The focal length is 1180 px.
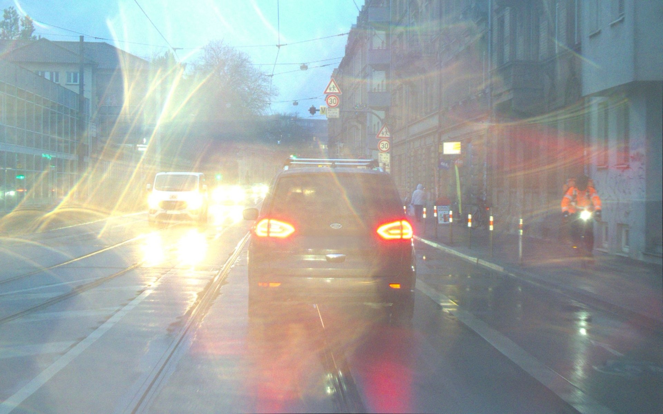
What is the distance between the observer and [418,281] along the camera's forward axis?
1196 cm

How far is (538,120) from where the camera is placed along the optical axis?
35109 millimetres

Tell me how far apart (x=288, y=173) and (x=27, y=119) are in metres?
47.0

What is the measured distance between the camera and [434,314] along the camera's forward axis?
466 inches

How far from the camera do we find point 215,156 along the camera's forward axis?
11921 millimetres

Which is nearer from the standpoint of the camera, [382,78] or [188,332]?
[188,332]

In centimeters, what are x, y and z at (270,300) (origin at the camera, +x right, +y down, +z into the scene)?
(-59, 97, 1186)

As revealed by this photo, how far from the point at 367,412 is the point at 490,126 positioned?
1248 inches

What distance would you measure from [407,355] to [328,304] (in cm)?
93

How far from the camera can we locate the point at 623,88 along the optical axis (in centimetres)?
2366

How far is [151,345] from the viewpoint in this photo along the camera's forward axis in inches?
446

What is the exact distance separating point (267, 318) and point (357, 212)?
1.39 m

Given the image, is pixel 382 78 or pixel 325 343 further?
pixel 382 78

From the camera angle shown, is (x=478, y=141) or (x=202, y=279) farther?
(x=478, y=141)

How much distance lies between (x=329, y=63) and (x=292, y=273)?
4203cm

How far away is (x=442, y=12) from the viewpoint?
57104 mm

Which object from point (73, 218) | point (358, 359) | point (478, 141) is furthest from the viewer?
point (478, 141)

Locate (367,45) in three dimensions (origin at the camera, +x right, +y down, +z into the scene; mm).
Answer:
(1696, -7014, 53091)

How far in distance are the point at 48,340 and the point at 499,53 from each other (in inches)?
1204

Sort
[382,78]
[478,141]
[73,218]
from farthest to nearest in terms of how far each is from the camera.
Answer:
[382,78] > [478,141] > [73,218]

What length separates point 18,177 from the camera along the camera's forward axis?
179 feet

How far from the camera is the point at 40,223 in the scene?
3770 cm

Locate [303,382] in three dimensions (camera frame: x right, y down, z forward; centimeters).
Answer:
(-26, 179, 1184)
